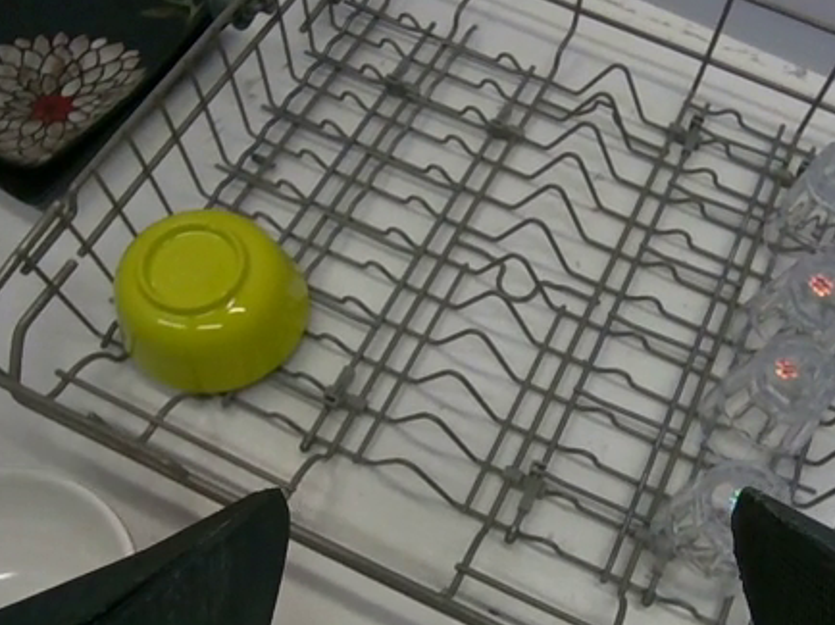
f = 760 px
left or right for the yellow-green bowl at pixel [212, 300]
A) right B) left
Answer: B
In this image, how far are the gripper's fingertips from the rack at pixel [516, 172]?
A) 41.8 cm B) 19.2 cm
Answer: A
In this picture, how far from the camera is the yellow-green bowl at pixel [212, 300]?
A) 41.0 cm B) 23.9 cm
Answer: A
